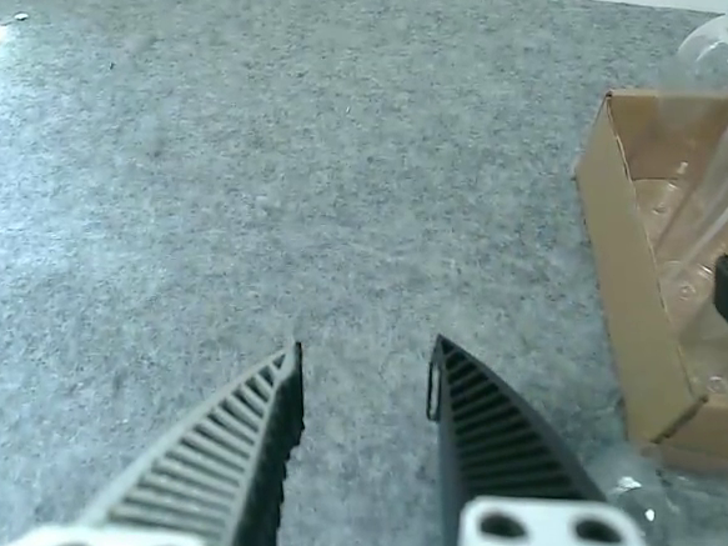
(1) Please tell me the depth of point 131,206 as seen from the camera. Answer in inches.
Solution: 10.7
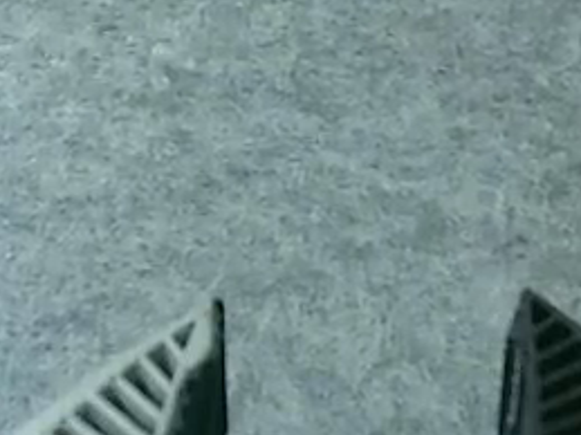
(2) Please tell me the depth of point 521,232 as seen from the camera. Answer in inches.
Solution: 9.9
